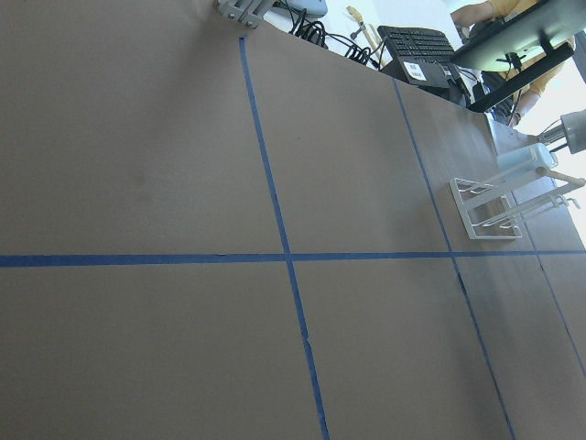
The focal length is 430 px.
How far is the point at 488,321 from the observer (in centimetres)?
78.0

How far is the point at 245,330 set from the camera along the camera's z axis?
0.457m

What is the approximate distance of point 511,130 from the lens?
1289 mm

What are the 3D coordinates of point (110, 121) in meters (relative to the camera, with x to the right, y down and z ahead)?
(-0.194, -0.107, 0.450)

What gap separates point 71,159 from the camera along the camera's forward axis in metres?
0.409

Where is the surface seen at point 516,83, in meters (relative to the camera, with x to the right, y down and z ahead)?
(0.640, -0.397, 1.218)

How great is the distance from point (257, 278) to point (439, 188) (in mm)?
514

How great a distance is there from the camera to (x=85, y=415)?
33.7cm

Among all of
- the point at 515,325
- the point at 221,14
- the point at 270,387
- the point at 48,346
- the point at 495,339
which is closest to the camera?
the point at 48,346

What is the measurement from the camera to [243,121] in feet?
1.892

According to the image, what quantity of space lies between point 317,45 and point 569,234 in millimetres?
995

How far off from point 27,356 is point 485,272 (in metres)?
0.783

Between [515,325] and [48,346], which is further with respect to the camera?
[515,325]

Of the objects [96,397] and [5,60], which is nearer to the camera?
[96,397]

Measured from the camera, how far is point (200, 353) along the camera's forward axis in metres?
0.416

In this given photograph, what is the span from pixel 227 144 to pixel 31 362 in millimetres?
321

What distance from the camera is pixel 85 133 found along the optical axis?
0.427 meters

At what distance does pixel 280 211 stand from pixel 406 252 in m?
0.256

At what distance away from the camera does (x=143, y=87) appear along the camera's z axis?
1.618ft

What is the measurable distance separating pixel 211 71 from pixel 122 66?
0.126 meters

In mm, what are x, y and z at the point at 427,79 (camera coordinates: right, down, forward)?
(353, -379, 1126)

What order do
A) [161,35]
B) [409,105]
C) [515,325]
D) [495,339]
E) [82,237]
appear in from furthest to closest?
[409,105], [515,325], [495,339], [161,35], [82,237]

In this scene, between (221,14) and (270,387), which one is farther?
(221,14)
